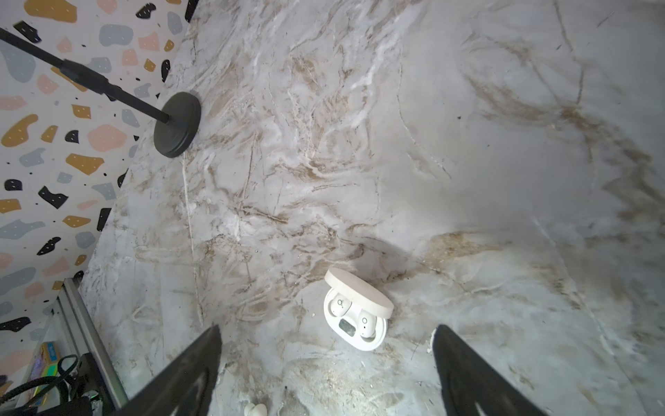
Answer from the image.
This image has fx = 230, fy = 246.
where's the white earbud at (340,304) relative to the fingertips? xyz in millimetres, axes x right, y down, z forward
(13, 30, 109)

